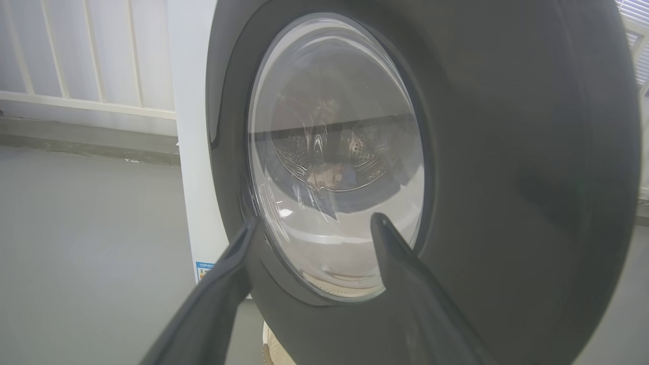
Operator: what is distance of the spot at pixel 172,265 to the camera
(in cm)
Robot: 71.9 cm
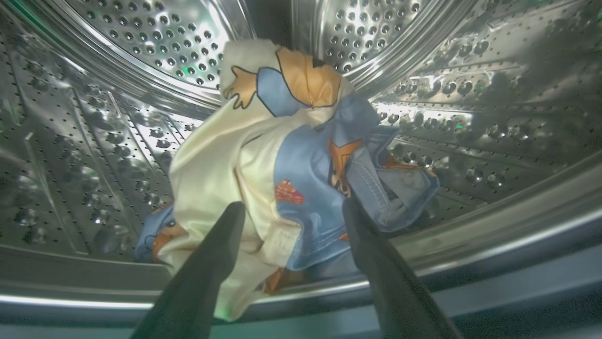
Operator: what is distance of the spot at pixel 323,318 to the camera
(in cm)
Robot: 11.6 cm
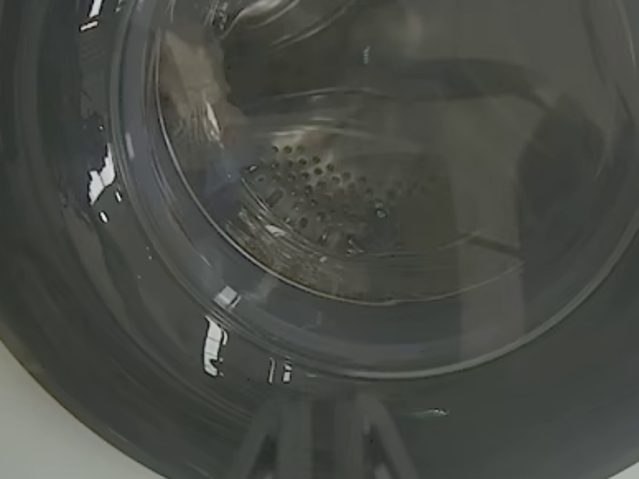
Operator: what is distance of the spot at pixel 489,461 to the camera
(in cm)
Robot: 48.0 cm
